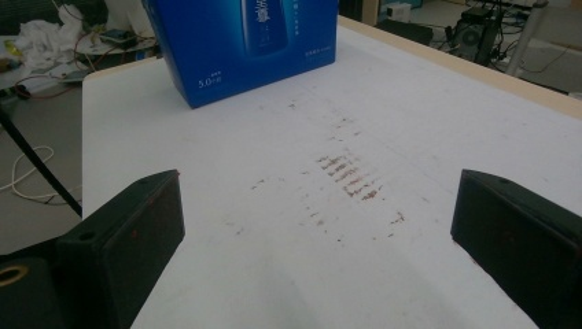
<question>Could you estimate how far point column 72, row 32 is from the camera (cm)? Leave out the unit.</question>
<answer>265.9</answer>
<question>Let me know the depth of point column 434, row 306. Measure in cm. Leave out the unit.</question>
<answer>13.8</answer>
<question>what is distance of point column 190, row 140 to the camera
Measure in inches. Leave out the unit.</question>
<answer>10.5</answer>
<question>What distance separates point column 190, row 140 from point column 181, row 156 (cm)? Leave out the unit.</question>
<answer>2.1</answer>
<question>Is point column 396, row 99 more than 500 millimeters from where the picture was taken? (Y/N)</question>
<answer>N</answer>
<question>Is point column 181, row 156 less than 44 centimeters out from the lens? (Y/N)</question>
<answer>Y</answer>
